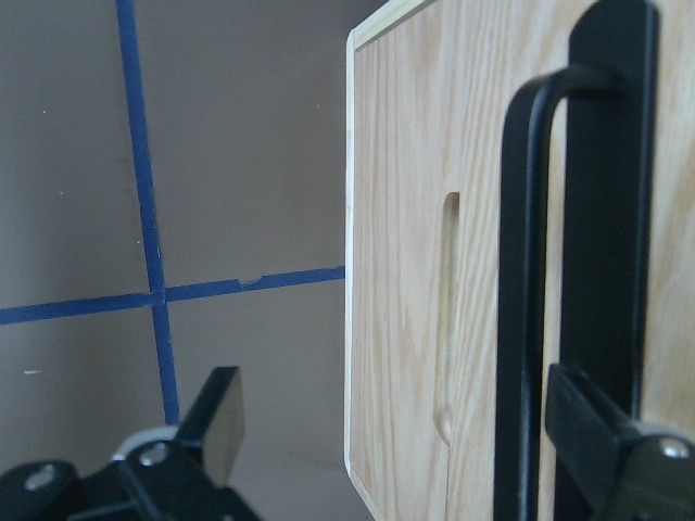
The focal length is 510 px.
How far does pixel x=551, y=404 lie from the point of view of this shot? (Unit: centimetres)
I'd estimate 14.2 centimetres.
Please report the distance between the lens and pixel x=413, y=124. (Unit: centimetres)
26.7 centimetres from the camera.
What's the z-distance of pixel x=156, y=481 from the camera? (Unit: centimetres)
Roughly 9.3 centimetres.
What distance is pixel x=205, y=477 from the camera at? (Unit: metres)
I'd estimate 0.094 metres.
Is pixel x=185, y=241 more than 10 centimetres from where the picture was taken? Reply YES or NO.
YES
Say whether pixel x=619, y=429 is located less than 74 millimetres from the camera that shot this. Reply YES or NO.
NO
